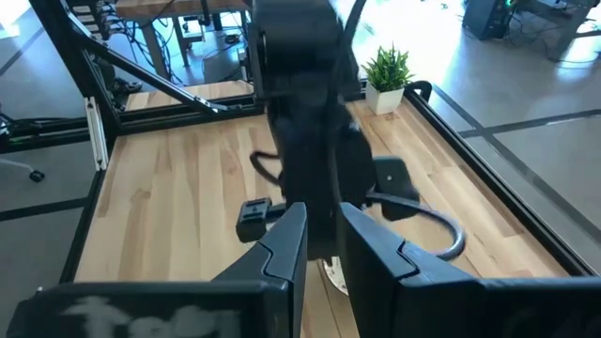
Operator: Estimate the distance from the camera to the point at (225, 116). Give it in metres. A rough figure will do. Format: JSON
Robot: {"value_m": 0.74}
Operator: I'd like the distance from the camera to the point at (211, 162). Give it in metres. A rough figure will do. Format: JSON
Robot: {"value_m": 0.64}
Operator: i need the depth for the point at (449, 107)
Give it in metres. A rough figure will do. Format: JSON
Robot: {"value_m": 2.34}
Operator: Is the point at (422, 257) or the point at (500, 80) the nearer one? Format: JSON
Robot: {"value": "point at (422, 257)"}
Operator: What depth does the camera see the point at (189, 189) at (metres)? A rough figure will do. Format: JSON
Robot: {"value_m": 0.58}
